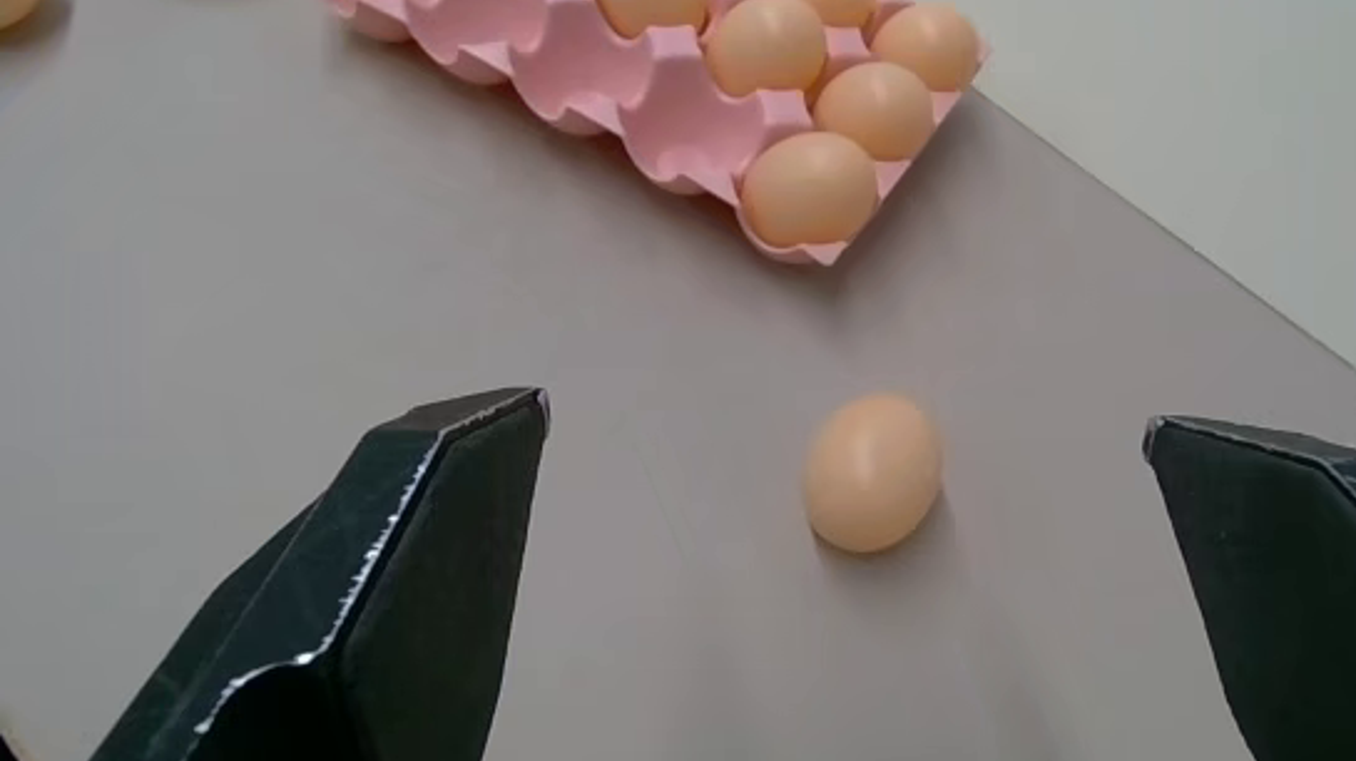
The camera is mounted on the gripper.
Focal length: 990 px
(1) Grasp planning: width of the lone egg?
Solution: Just about 36 mm.
